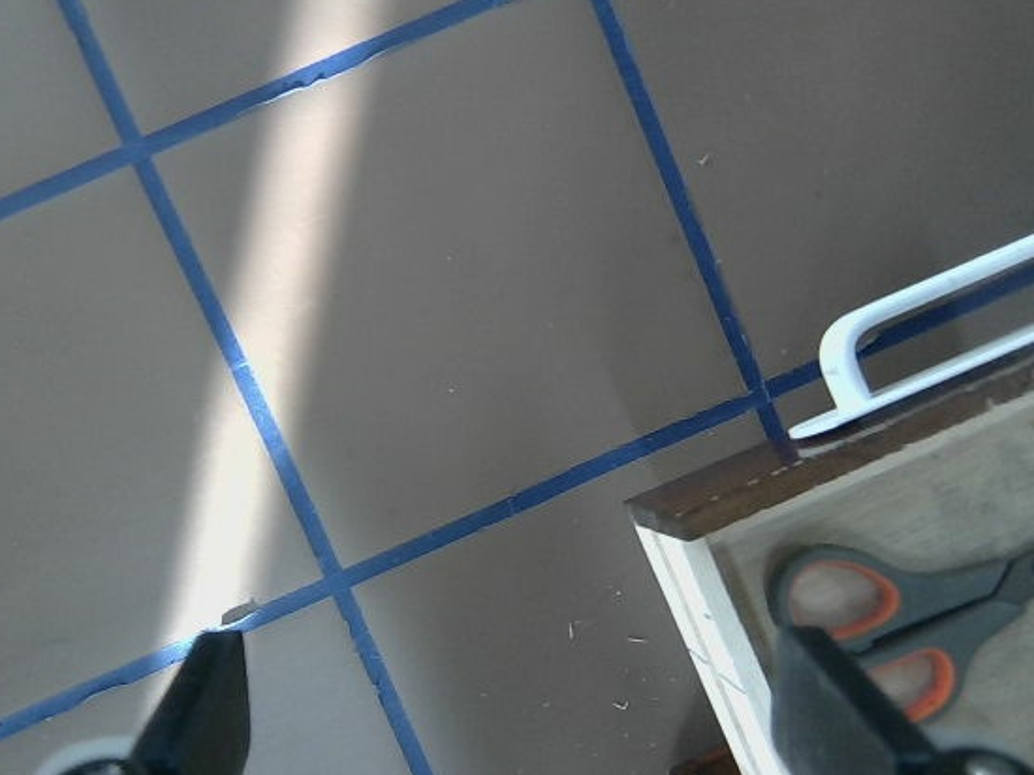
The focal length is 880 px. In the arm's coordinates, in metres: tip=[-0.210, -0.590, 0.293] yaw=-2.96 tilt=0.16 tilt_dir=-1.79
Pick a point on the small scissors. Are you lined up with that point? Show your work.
Small scissors: pixel (914, 627)
Going straight down, the gripper lands at: (448, 467)
Gap right in the image ≈ 0.171 m
Gap up in the image ≈ -0.051 m
Image right, in the arm's axes = (cos(yaw), sin(yaw)) = (cos(-2.96), sin(-2.96)) = (-0.984, -0.181)
Image up, in the arm's axes = (-sin(yaw), cos(yaw)) = (0.181, -0.984)
Move = gap right * image right + gap up * image up = 0.171 * (-0.984, -0.181) + (-0.051) * (0.181, -0.984) = (-0.177, 0.019) m
New position = tip + move = (-0.210, -0.590) + (-0.177, 0.019) = (-0.387, -0.571) m
Length of the move = sqrt((-0.177)^2 + 0.019^2) = 0.178 m
Lined up (within 0.02 m)? 0.178 >= 0.02, so no
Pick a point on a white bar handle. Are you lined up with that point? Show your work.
White bar handle: pixel (852, 395)
Going straight down, the gripper lands at: (448, 467)
Gap right in the image ≈ 0.134 m
Gap up in the image ≈ 0.037 m
Image right, in the arm's axes = (cos(yaw), sin(yaw)) = (cos(-2.96), sin(-2.96)) = (-0.984, -0.181)
Image up, in the arm's axes = (-sin(yaw), cos(yaw)) = (0.181, -0.984)
Move = gap right * image right + gap up * image up = 0.134 * (-0.984, -0.181) + 0.037 * (0.181, -0.984) = (-0.125, -0.061) m
New position = tip + move = (-0.210, -0.590) + (-0.125, -0.061) = (-0.335, -0.651) m
Length of the move = sqrt((-0.125)^2 + (-0.061)^2) = 0.139 m
Lined up (within 0.02 m)? 0.139 >= 0.02, so no
